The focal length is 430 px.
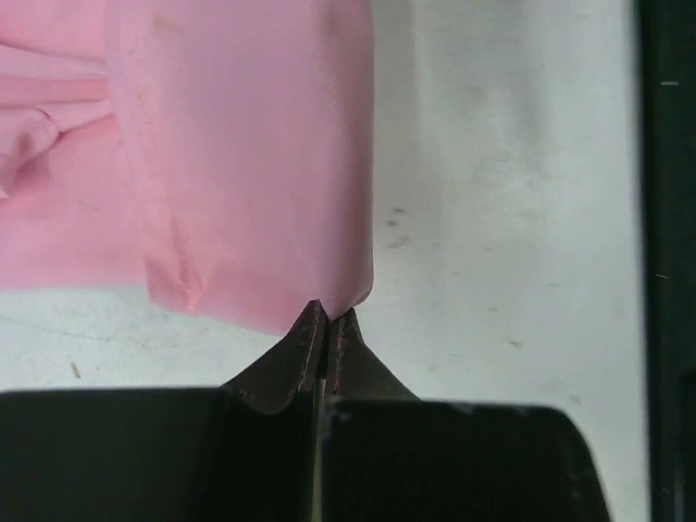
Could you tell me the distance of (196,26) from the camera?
0.649ft

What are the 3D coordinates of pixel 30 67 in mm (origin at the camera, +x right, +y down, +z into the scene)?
(-158, -99, 212)

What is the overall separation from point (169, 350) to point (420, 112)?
0.204 metres

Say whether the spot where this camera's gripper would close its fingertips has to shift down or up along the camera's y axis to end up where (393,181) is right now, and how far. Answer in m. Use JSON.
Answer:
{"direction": "up", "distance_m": 0.060}

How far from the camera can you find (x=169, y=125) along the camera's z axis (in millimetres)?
214

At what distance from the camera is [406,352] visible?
0.248 m

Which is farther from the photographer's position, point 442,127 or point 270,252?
point 270,252

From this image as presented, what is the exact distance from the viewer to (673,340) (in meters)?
0.226

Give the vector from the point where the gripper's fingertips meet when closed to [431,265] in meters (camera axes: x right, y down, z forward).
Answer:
(0.051, -0.017, 0.080)

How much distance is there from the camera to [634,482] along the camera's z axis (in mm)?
259

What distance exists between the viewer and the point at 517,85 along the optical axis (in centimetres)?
19.7

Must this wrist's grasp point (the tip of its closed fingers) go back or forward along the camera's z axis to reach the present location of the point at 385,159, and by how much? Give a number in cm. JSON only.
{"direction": "forward", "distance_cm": 6.5}

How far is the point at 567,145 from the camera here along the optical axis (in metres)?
0.202

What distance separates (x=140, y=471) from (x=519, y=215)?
0.215 metres

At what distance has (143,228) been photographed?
9.16 inches

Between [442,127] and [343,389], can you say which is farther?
[442,127]

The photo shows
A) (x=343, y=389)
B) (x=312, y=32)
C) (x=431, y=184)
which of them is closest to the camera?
(x=343, y=389)

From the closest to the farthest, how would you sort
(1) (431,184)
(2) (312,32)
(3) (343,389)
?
1. (3) (343,389)
2. (2) (312,32)
3. (1) (431,184)

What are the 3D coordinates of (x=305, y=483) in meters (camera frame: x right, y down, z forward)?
(-0.007, 0.036, 0.070)

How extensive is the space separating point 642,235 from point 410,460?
23.2 centimetres

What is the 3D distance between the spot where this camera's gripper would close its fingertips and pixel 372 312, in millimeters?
95

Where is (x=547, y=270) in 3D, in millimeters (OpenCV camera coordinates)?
(106, 2, 223)

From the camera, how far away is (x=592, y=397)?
24.4cm

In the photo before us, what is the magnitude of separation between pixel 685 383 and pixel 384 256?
0.181 m

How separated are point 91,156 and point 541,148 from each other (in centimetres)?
22.9

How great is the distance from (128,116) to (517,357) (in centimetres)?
24.3
